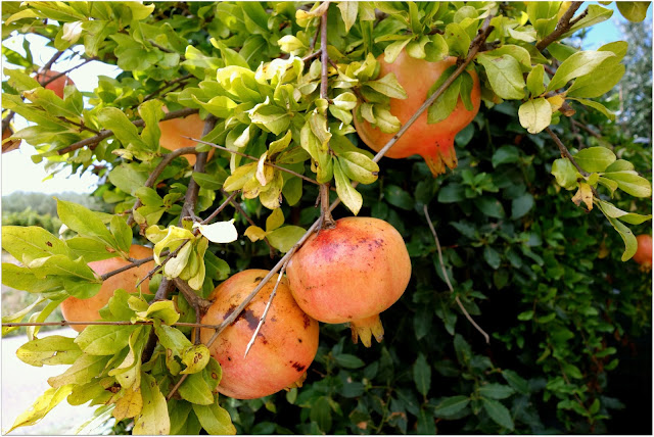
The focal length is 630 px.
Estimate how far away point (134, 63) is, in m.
0.573
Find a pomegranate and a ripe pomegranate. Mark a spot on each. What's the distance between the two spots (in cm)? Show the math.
Pomegranate: pixel (351, 275), depth ≈ 42.7 cm
Ripe pomegranate: pixel (271, 342), depth ≈ 44.2 cm
Difference in the image plane ≈ 7.4 cm
Depth difference = 44.2 − 42.7 = 1.5 cm
Distance = √(difference in the image plane² + depth difference²) = √(7.4² + 1.5²) = 7.6 cm
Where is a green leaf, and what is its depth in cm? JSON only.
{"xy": [577, 66], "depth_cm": 43.6}
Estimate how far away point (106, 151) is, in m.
0.607
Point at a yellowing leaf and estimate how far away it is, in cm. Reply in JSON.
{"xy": [219, 232], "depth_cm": 40.1}
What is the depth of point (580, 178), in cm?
46.0
